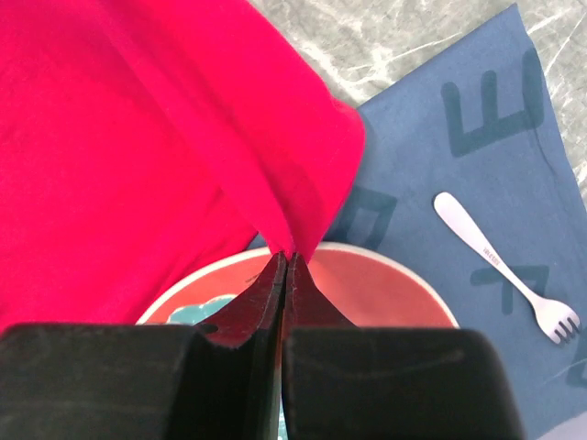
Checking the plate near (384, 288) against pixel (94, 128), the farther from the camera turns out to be the plate near (384, 288).
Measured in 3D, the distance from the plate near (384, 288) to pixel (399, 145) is 7.9 cm.
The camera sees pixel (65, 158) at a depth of 17.0 cm.
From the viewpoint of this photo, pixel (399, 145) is 19.5 cm away.
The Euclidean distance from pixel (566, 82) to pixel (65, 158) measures 27.3 cm.
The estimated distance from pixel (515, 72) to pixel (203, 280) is 19.8 cm.
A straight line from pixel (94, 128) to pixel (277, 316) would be 13.8 cm long.
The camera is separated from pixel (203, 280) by 18.1 cm.
